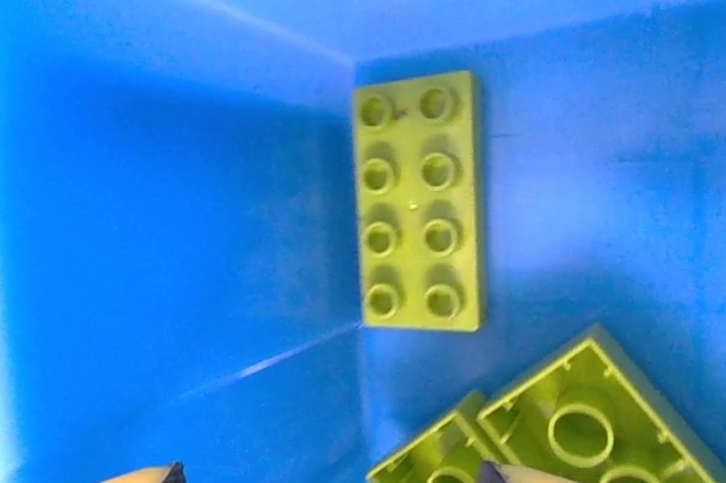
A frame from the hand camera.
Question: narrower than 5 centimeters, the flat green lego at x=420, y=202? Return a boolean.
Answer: True

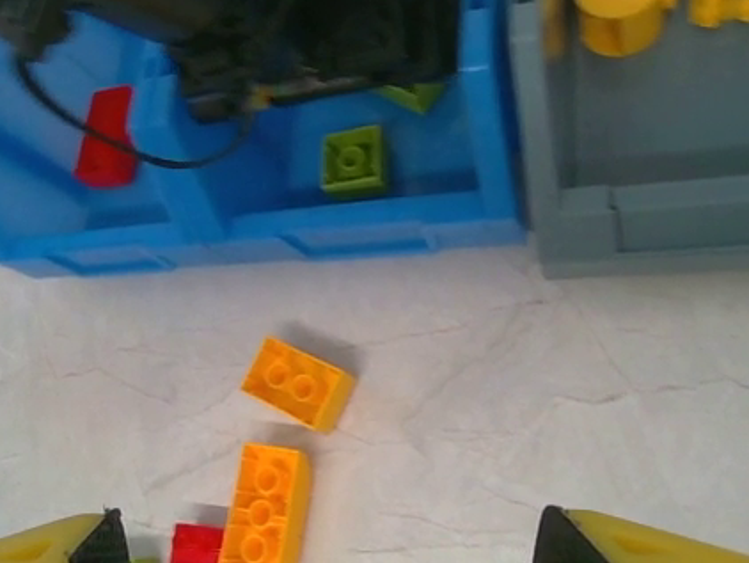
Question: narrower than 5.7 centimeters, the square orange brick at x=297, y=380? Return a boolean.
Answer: True

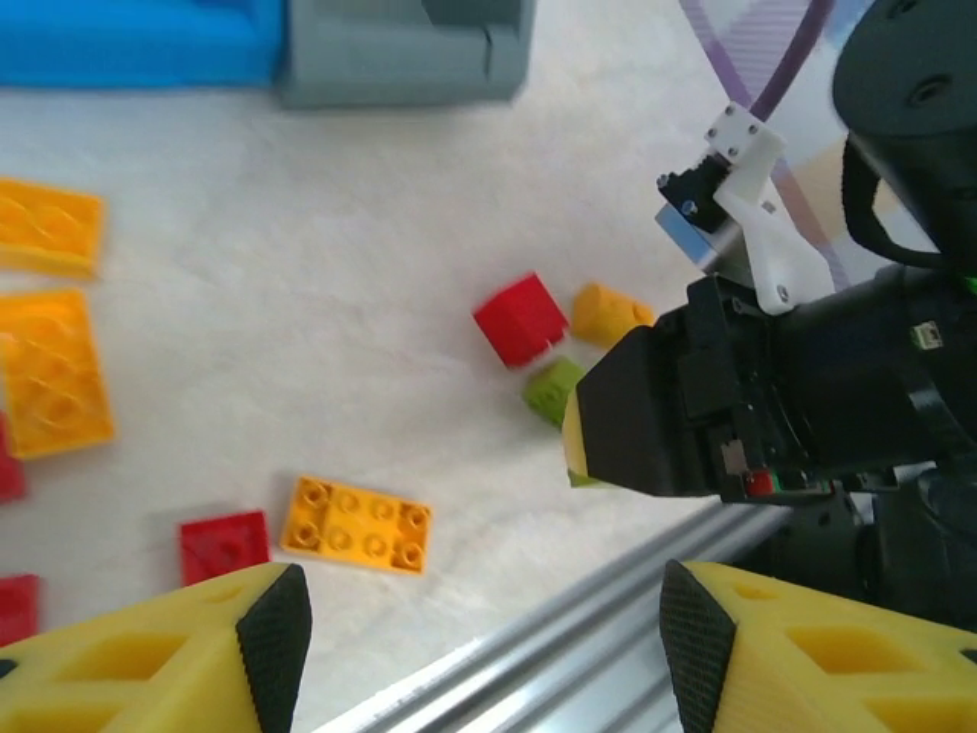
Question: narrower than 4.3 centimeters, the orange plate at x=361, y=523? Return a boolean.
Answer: True

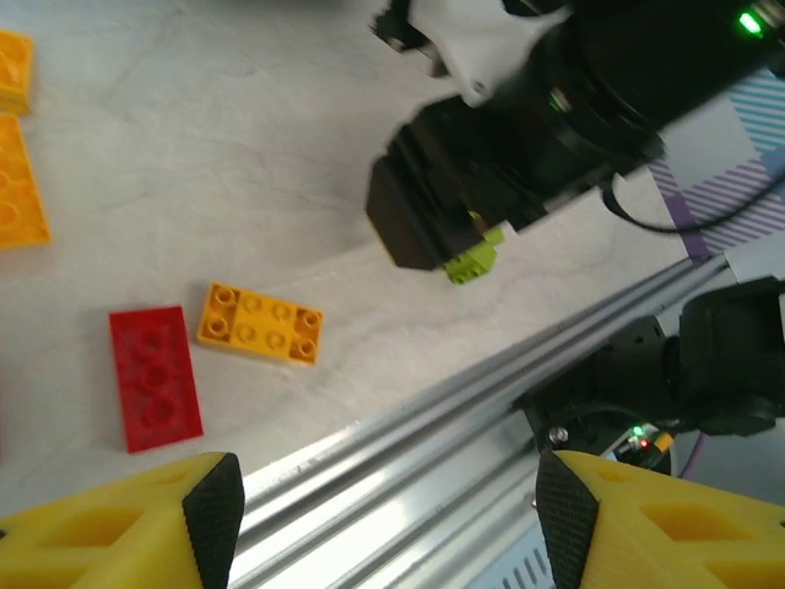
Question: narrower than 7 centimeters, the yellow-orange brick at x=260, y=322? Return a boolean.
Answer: True

